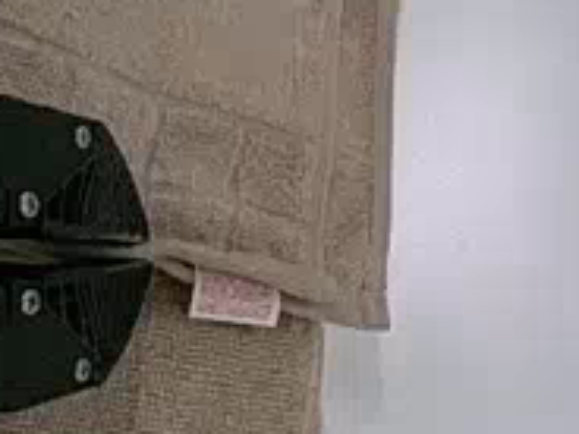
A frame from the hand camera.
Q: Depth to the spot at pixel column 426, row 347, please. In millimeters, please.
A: Around 266 millimeters.
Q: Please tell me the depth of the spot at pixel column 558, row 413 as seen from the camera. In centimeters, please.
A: 28.3 centimeters from the camera.
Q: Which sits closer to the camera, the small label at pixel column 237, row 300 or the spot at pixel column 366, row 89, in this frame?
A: It looks like the small label at pixel column 237, row 300 is nearer.
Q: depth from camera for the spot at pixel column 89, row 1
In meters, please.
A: 0.236 meters or so.
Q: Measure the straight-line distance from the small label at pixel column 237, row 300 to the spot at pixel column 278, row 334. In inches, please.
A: Looks like 0.9 inches.
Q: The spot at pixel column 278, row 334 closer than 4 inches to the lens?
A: nope
